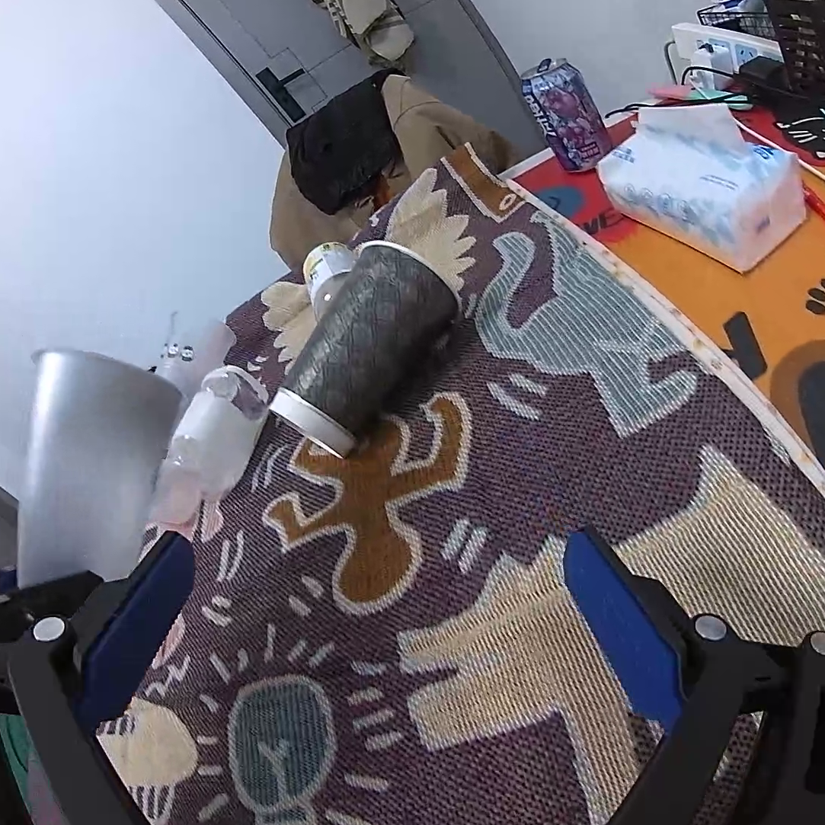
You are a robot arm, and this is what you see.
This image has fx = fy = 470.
[request] If a visual-servo error is the dark textured cup's pixel position minus the tissue pack's, does the x part of that error point left or right?
[reply] left
[request] If the tissue pack and the dark textured cup were packed into a tray keeping their left-to-right order from the photo, which end would the tissue pack go in, left or right?
[reply] right
[request] If someone viewed this photo upside down, would the tissue pack look higher than the dark textured cup to them?
[reply] no
